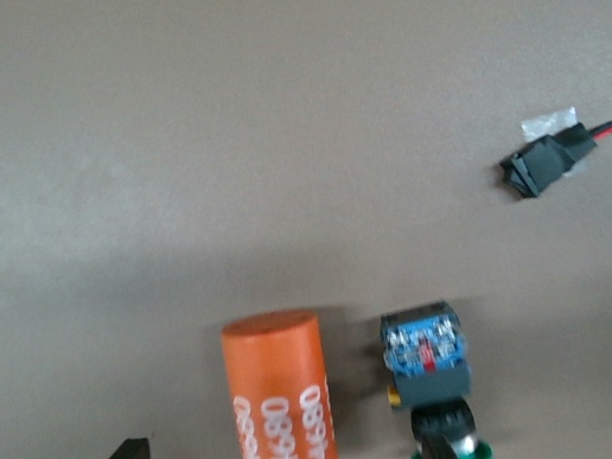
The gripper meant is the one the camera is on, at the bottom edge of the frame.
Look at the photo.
sideways alignment to the orange cylinder at pixel 273,350 ... 9 mm to the left
claw alignment to the black connector ... 111 mm to the right, 109 mm up
vertical fingertip jog to the orange cylinder at pixel 273,350 in wrist frame ... 27 mm up
